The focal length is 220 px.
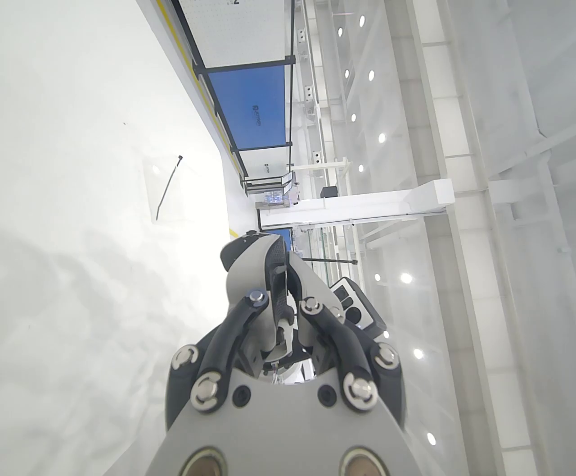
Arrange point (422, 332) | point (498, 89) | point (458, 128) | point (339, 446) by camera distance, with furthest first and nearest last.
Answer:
point (422, 332), point (458, 128), point (498, 89), point (339, 446)

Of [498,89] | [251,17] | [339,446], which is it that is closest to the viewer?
[339,446]

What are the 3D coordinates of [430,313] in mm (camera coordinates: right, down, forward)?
(2347, 962, 3236)

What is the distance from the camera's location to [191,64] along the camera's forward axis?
1946 mm

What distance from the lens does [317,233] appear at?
5.257m

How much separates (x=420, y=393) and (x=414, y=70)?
17.635 feet

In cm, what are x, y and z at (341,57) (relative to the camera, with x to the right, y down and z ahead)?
(134.8, -455.2, 466.4)

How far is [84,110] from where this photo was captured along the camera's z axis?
7.86 inches

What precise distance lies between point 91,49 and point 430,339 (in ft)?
14.182

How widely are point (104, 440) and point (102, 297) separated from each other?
132 mm

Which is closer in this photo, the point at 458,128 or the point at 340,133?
the point at 458,128

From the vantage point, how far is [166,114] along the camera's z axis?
36.0 centimetres

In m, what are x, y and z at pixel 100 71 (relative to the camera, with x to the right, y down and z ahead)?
(-0.207, -0.204, 0.221)

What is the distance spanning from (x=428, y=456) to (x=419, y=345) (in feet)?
6.453

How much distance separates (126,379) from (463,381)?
13.446 ft

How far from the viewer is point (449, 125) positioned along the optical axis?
2.609 metres

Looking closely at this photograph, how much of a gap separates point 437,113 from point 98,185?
373.5 cm

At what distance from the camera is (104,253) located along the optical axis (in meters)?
0.210

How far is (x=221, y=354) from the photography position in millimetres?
72

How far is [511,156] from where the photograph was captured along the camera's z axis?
2149 mm

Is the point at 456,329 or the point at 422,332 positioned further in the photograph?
the point at 422,332

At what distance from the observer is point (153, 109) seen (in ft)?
1.054

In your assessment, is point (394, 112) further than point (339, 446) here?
Yes
